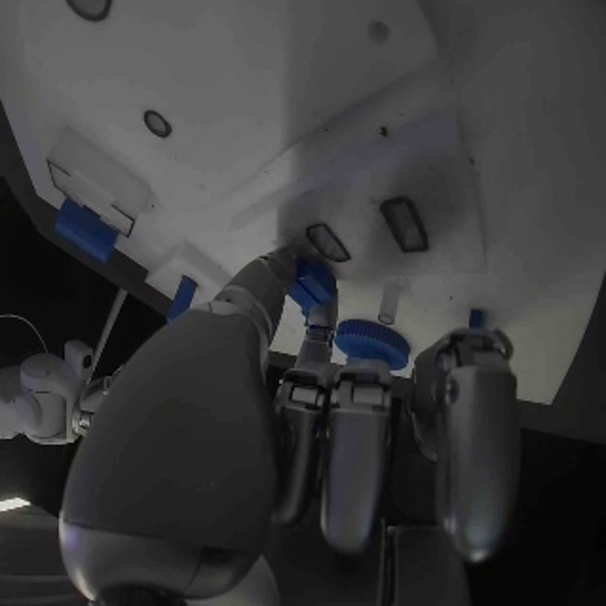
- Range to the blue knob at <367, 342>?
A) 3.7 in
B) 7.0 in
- B)
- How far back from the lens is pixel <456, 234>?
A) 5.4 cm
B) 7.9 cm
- B)
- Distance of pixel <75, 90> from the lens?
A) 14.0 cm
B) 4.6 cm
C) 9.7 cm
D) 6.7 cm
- D)
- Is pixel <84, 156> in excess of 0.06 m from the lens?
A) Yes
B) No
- A)
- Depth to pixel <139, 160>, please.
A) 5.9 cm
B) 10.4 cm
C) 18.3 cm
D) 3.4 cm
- B)
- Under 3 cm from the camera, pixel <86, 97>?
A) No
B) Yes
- A)
